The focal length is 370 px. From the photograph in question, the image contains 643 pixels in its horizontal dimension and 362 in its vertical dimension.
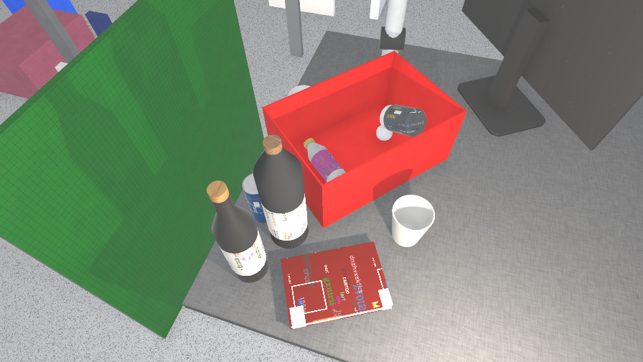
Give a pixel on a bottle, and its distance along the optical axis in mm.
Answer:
(237, 235), 630 mm

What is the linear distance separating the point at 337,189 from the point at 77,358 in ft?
4.418

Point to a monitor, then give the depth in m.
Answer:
(559, 63), 0.837 m

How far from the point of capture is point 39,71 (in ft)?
6.967

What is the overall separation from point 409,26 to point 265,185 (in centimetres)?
238.0

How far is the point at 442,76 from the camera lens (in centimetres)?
115.4

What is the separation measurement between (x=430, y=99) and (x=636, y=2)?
402 millimetres

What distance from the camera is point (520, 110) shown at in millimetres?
1050

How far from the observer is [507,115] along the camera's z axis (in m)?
1.040

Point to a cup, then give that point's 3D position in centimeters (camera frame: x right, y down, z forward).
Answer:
(412, 218), at (20.4, 8.5, 83.9)

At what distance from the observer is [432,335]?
2.366 feet

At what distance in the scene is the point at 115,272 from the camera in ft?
3.546

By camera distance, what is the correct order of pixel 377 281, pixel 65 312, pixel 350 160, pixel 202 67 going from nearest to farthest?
pixel 377 281 → pixel 350 160 → pixel 202 67 → pixel 65 312

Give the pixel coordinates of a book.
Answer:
(334, 285)

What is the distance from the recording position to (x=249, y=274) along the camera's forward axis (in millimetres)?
753

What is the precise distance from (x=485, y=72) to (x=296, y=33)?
1.451 metres

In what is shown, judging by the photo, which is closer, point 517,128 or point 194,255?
point 517,128

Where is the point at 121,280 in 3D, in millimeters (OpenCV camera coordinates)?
(-600, 298, 1118)

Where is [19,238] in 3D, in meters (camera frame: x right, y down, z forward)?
(-0.624, 0.120, 0.771)

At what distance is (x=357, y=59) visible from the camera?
3.964ft

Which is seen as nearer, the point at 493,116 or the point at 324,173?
the point at 324,173
